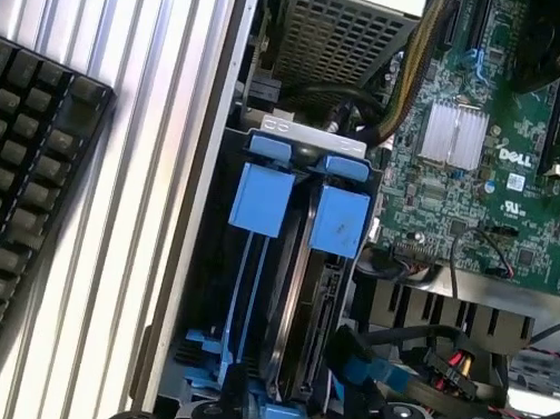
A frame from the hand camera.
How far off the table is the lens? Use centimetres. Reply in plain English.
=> The camera is at 34.1 centimeters.
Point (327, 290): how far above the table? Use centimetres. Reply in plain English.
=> Its height is 15.9 centimeters.
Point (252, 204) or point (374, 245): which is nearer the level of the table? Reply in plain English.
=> Point (374, 245) is lower.
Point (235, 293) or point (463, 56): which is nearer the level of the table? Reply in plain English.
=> It's point (463, 56).
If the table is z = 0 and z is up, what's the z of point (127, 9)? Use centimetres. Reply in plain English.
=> Its height is 0.0 centimeters.
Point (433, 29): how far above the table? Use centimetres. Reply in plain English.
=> It's 10.7 centimeters up.
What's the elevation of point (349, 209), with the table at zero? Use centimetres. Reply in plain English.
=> It's 16.4 centimeters up.
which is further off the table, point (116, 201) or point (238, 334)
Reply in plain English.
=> Point (238, 334) is higher.
